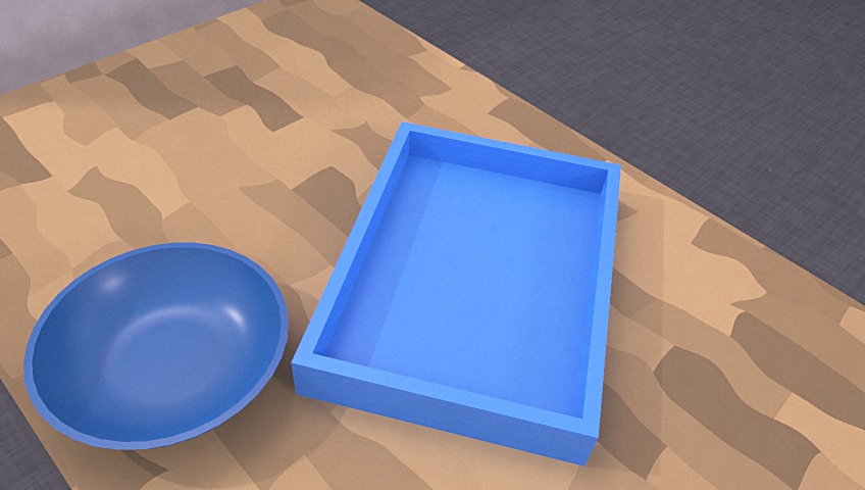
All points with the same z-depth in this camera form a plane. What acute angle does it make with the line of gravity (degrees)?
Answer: 47
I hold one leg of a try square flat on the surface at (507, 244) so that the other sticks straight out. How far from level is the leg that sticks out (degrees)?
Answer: 90
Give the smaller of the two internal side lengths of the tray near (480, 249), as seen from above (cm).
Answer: 10.7
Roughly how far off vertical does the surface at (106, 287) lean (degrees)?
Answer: 37
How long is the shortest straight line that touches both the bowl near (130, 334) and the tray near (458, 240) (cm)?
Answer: 0.4
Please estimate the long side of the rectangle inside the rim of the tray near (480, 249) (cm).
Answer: 15.0
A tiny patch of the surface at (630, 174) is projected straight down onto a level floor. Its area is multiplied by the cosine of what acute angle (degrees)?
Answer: 0
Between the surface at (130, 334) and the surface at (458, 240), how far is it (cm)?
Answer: 15.6
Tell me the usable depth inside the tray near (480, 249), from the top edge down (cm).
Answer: 1.7
